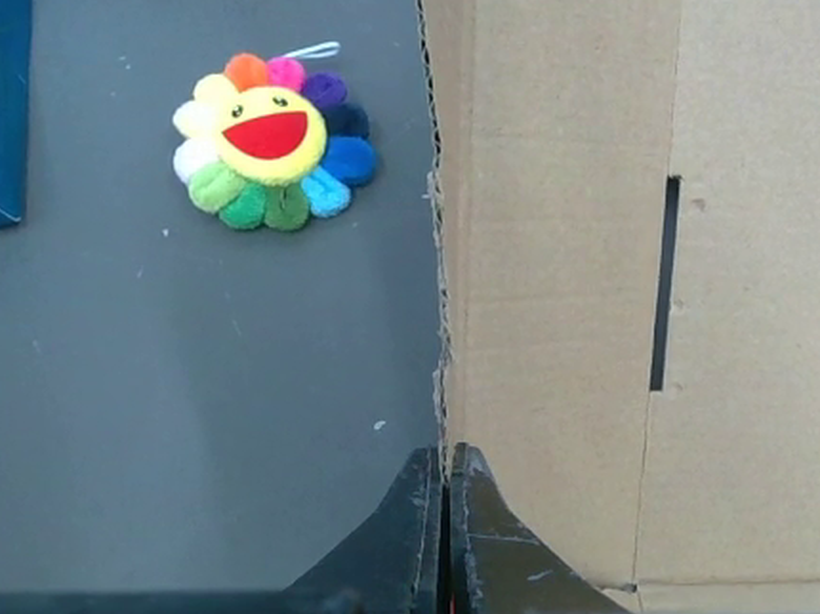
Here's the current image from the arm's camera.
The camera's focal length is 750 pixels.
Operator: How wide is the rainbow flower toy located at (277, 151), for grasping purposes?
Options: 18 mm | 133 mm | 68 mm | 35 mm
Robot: 68 mm
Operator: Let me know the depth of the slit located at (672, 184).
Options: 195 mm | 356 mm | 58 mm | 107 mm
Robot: 195 mm
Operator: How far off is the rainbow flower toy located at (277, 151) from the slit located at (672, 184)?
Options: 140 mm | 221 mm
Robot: 140 mm
